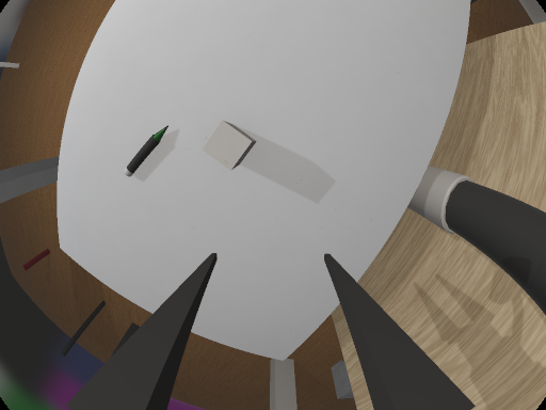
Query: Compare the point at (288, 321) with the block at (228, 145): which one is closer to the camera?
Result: Closer: the block at (228, 145)
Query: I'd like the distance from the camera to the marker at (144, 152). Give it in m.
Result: Approximately 0.206 metres.
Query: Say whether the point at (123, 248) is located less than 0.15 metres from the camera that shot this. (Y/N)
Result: N
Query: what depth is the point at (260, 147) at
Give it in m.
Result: The camera is 0.218 metres from the point at (260, 147).
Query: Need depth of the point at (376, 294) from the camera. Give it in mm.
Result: 429 millimetres or so.
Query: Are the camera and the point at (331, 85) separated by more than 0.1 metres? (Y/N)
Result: Y
